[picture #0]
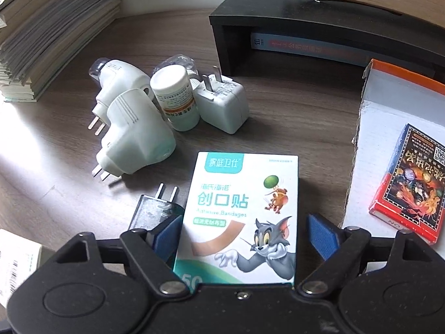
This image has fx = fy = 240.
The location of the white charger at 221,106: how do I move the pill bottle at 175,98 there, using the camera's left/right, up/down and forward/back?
37 mm to the right, then 8 mm down, then 2 mm back

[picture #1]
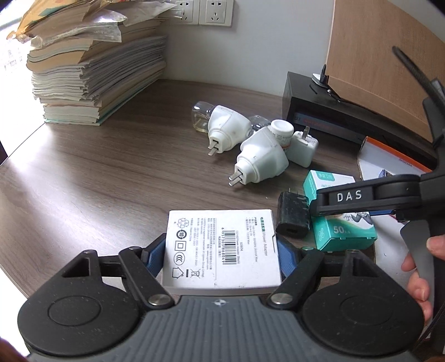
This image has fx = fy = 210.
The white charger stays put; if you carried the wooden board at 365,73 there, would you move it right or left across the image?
Left

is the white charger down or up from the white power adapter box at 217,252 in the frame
Up

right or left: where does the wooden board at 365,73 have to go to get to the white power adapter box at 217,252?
Left

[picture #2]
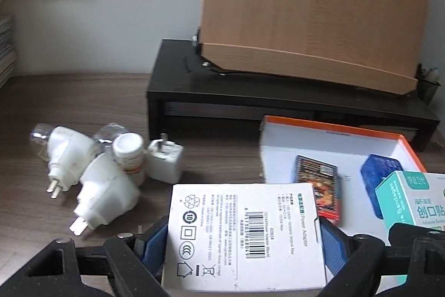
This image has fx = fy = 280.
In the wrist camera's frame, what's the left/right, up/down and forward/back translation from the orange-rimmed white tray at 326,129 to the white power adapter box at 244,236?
116 mm to the left, then 74 mm down, then 261 mm back

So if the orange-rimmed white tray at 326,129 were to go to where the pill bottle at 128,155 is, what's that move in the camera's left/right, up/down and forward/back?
233 mm to the left, then 38 mm down, then 115 mm back

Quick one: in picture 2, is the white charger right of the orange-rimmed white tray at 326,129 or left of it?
Left

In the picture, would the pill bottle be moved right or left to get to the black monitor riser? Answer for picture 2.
Right

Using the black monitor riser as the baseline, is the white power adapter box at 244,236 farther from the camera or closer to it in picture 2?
Closer

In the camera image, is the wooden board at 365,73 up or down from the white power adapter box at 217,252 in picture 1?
Up

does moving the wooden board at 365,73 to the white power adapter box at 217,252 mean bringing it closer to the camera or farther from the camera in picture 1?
Closer

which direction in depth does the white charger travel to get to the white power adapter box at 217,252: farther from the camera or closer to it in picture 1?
Closer

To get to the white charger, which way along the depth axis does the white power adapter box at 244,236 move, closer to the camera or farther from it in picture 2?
Farther

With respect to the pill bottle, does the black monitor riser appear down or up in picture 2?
Up

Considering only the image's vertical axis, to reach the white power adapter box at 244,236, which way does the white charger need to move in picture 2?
Down

